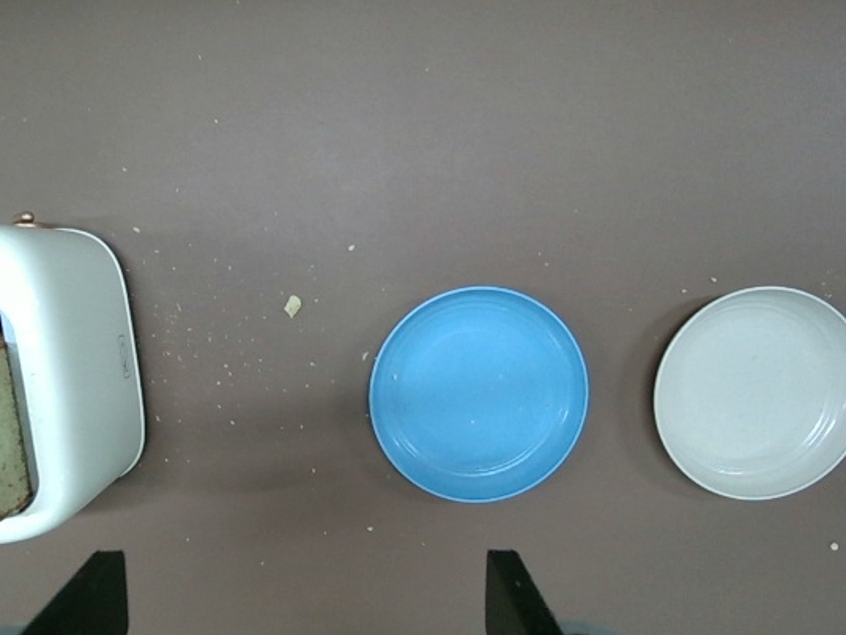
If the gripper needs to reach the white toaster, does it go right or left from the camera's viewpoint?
left
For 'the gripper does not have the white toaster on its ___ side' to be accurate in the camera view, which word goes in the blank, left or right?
right
